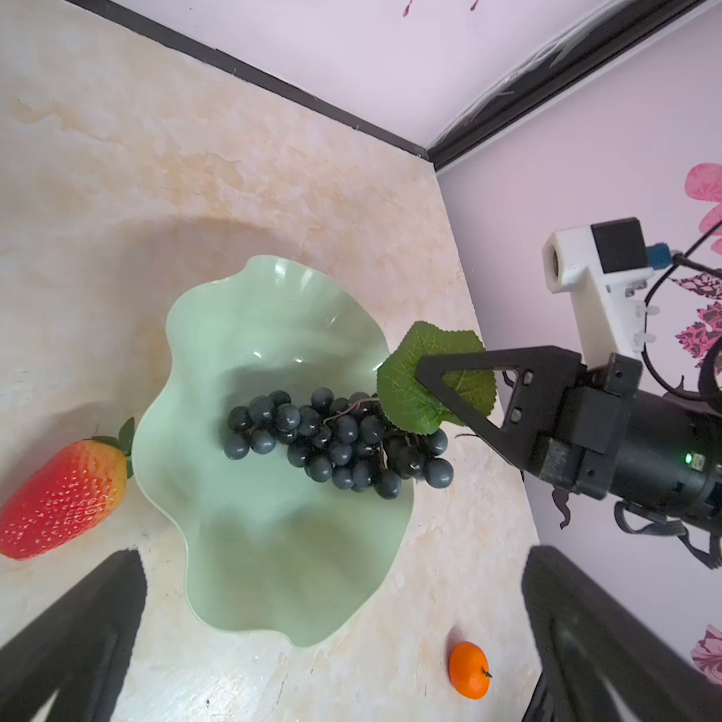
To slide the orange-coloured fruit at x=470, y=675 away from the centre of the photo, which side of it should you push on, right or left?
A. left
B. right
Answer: A.
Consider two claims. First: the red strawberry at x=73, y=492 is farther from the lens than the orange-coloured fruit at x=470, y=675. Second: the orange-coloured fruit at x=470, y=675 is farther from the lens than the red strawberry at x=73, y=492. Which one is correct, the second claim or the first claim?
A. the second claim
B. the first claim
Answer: A.
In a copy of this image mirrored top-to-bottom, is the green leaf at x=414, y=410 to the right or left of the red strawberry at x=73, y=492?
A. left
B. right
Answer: B.
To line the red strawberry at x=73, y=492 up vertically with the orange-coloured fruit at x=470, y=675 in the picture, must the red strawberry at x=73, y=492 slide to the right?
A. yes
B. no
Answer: A.
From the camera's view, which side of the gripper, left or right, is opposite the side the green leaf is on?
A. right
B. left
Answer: B.
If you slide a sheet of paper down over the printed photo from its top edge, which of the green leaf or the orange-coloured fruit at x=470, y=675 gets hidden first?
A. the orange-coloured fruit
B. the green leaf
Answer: B.
